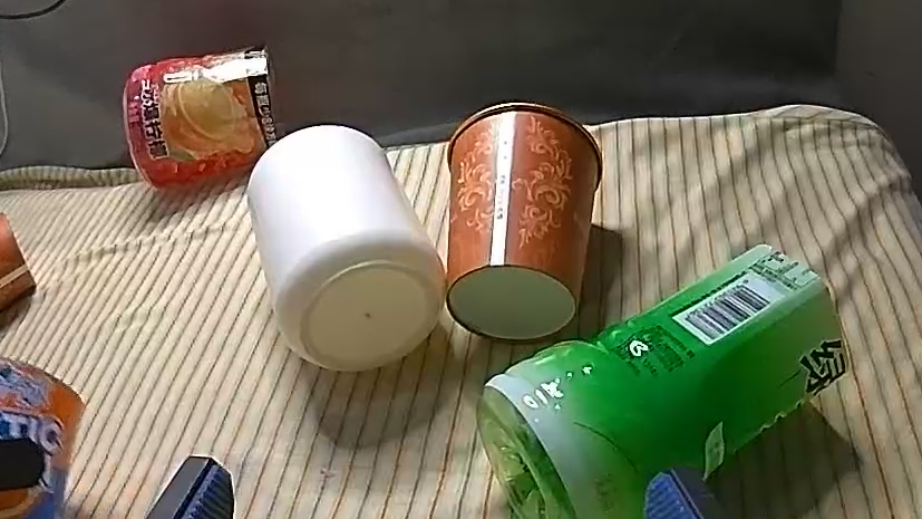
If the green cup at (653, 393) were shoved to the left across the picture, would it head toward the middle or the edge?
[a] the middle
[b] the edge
[a] the middle
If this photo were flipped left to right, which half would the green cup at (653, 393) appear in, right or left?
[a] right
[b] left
[b] left
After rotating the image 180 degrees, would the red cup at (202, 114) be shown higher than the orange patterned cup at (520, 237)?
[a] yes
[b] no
[b] no
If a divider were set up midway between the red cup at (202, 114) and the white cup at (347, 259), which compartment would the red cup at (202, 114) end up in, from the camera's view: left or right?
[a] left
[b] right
[a] left
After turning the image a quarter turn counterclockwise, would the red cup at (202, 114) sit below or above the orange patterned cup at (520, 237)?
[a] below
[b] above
[a] below
